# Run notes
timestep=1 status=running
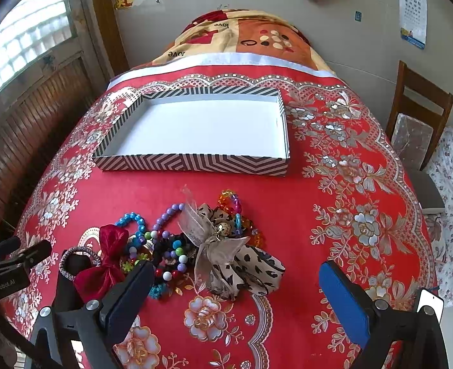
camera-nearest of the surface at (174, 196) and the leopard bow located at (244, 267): The leopard bow located at (244, 267)
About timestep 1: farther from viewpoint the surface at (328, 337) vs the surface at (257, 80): The surface at (257, 80)
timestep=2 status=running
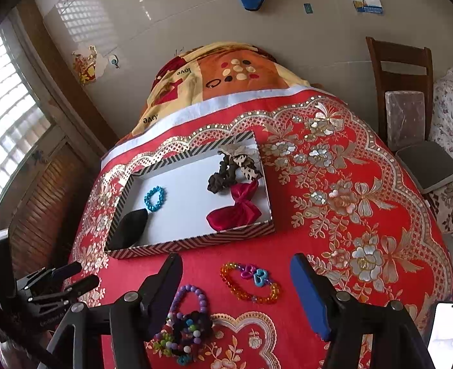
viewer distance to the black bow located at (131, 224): 35.1 cm
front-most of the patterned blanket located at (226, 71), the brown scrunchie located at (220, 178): The brown scrunchie
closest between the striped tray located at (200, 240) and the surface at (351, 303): The surface at (351, 303)
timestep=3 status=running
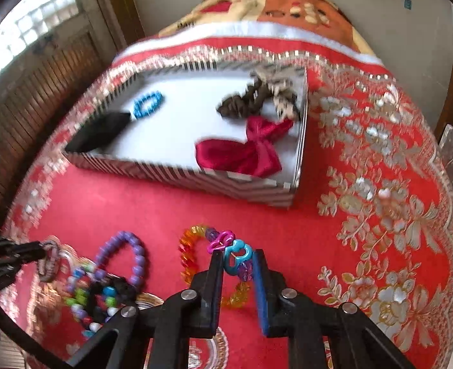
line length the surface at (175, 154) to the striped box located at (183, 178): 6.0 cm
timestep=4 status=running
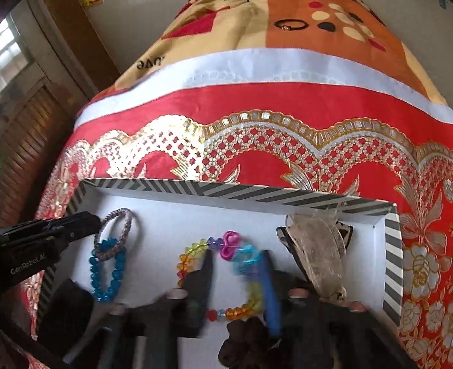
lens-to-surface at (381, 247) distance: 10.5 cm
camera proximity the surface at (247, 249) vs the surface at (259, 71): The surface at (247, 249)
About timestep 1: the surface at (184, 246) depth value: 20.8 cm
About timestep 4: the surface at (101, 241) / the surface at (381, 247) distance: 27.0 cm
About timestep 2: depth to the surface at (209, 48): 61.7 cm
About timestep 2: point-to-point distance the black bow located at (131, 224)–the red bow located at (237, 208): 21.4 cm
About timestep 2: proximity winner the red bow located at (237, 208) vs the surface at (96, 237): The red bow located at (237, 208)
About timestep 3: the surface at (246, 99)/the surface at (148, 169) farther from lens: The surface at (246, 99)
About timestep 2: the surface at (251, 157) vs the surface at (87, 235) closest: The surface at (251, 157)
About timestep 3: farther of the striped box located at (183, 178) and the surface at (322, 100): The surface at (322, 100)
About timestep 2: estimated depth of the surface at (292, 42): 61.6 cm
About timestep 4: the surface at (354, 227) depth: 12.7 cm
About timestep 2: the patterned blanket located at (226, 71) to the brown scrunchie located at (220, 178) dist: 41.3 cm
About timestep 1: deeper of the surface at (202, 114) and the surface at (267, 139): The surface at (202, 114)
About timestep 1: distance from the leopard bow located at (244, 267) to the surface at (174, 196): 15.6 cm
